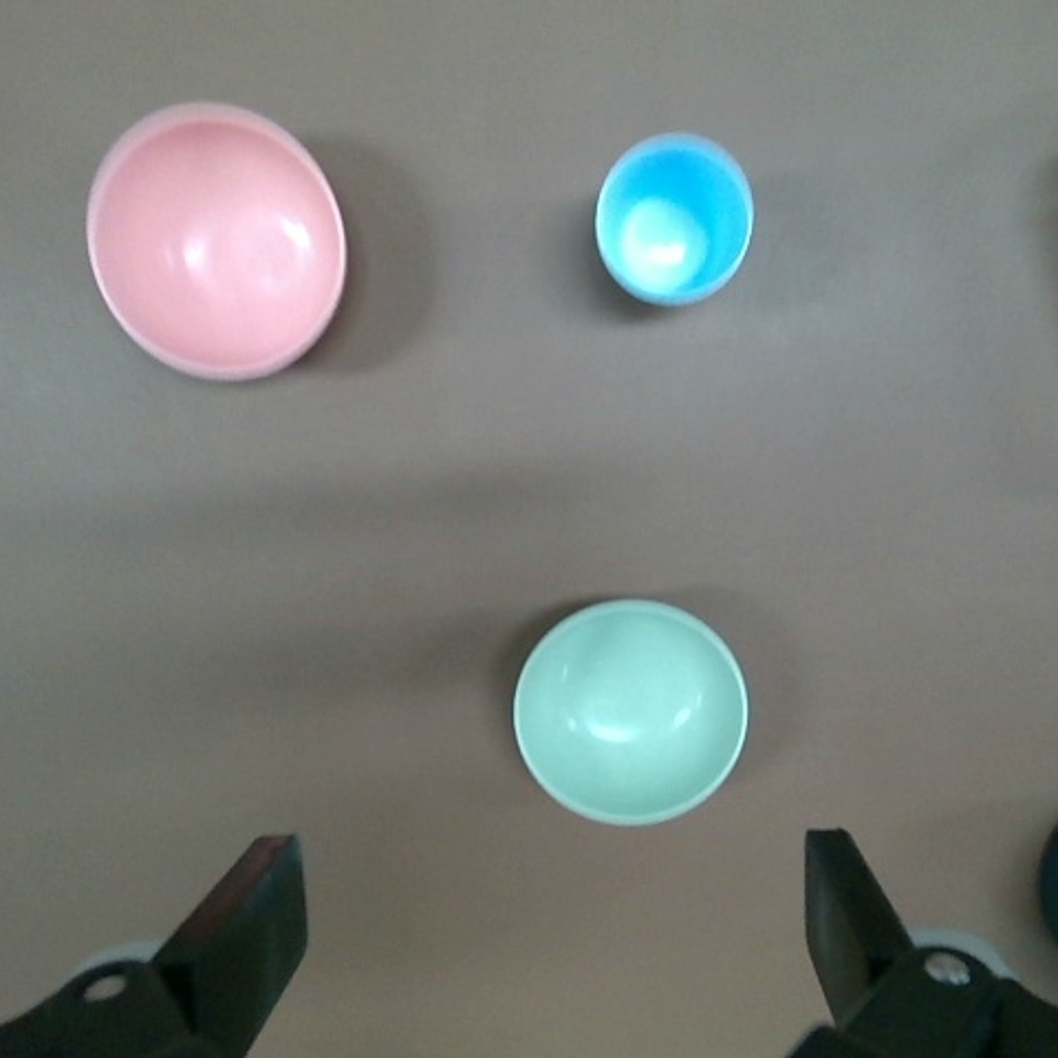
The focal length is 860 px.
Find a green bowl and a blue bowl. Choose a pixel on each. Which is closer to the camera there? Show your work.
Green bowl: pixel (631, 695), depth ≈ 54.2 cm
Blue bowl: pixel (675, 219), depth ≈ 48.6 cm
Comparison: 48.6 < 54.2
Answer: blue bowl
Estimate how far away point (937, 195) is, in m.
0.488
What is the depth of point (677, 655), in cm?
53.7
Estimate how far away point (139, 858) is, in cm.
56.9
